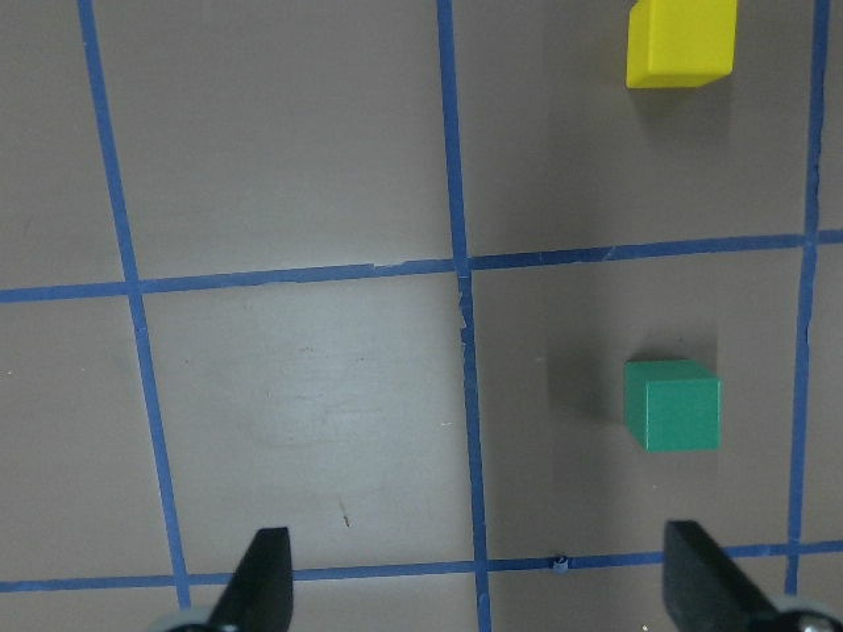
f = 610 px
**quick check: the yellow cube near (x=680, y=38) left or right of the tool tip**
Right

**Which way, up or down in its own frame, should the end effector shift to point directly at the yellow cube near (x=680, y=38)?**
Up

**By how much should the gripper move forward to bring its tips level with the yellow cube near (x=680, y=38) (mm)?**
220mm

